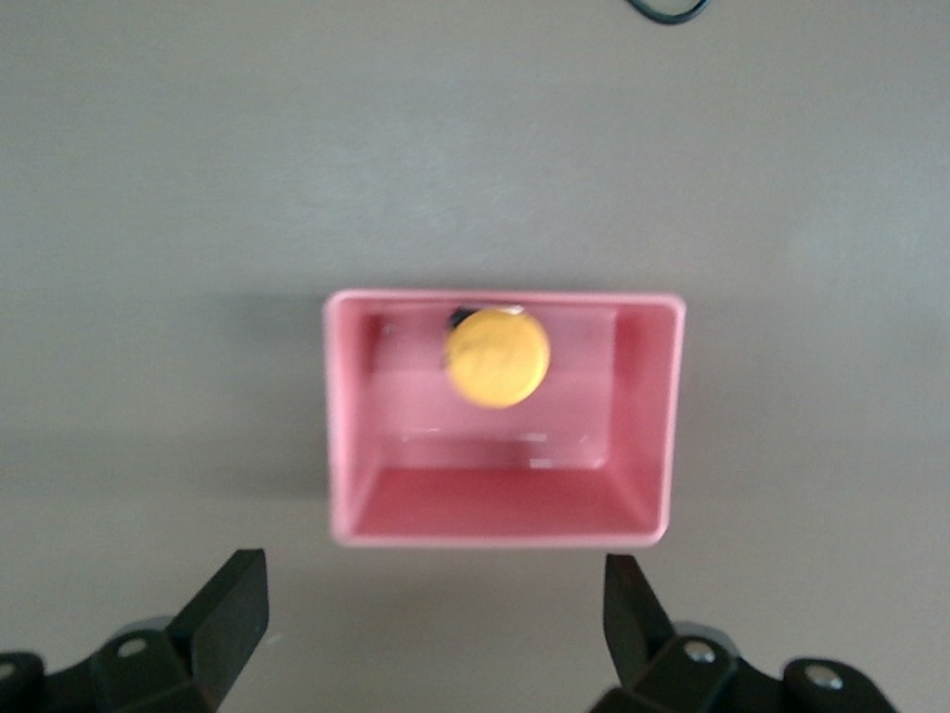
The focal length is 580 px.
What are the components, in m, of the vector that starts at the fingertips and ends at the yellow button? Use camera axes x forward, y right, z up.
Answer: 0.060, 0.019, 0.060
